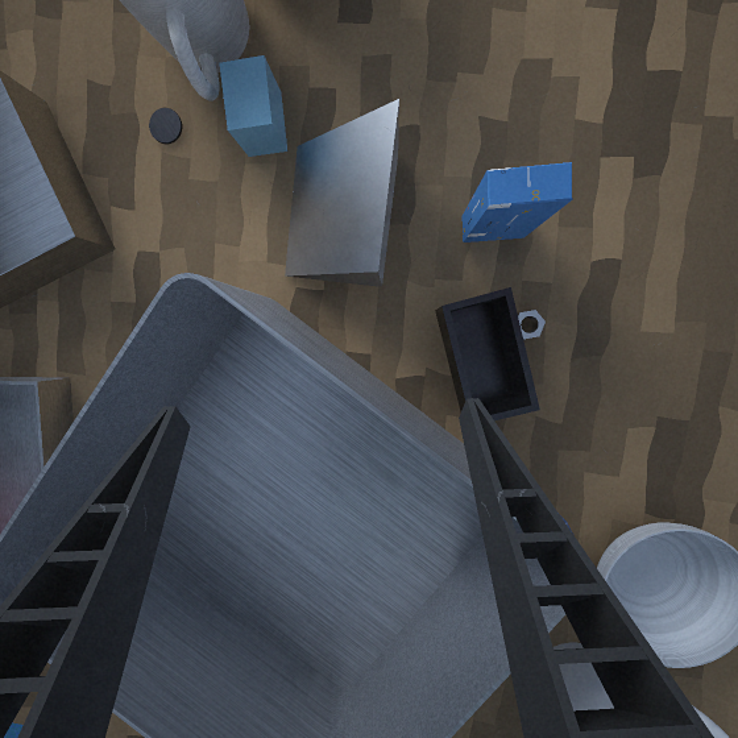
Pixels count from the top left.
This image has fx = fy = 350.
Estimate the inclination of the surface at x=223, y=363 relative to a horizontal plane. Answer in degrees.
0°

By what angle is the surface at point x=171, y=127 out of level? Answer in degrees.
0°

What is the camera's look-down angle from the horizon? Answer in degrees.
84°

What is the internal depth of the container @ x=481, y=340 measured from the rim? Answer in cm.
3.3 centimeters

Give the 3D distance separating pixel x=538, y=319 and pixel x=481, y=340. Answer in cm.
4.1 centimeters

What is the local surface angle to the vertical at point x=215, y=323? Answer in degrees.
0°

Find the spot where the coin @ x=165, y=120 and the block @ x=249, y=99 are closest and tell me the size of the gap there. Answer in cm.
4.9 centimeters

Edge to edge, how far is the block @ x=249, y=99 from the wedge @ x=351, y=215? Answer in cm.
0.7 centimeters

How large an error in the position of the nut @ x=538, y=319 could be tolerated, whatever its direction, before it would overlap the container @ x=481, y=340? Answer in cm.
0.5 centimeters

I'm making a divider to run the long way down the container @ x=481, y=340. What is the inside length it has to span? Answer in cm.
7.3 centimeters

